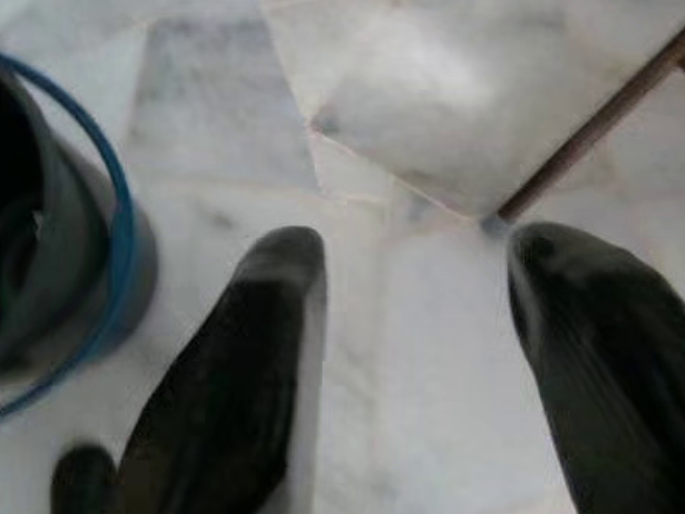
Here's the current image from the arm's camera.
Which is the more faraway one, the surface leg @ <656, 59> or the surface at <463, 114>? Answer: The surface at <463, 114>
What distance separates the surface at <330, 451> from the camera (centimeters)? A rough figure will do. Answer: Around 69 cm
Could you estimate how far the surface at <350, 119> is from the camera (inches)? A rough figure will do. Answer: Around 29 in
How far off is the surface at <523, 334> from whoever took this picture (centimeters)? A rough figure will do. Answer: Around 10 cm
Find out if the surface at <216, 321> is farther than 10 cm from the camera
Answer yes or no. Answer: No
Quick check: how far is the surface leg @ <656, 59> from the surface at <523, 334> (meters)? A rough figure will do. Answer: Around 0.59 m
